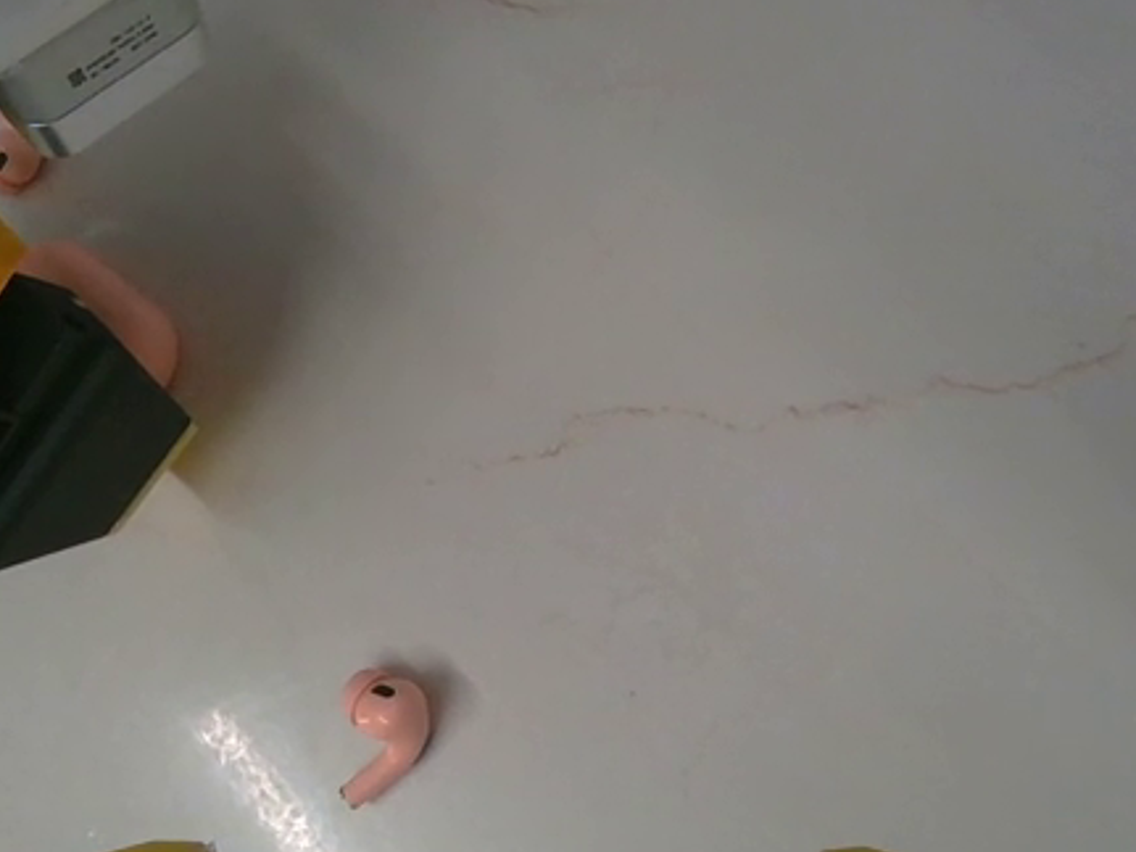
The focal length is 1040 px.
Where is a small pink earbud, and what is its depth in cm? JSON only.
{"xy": [388, 708], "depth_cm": 22.3}
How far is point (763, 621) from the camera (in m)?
0.209
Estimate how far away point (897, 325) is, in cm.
20.6
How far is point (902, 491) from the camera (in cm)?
20.1
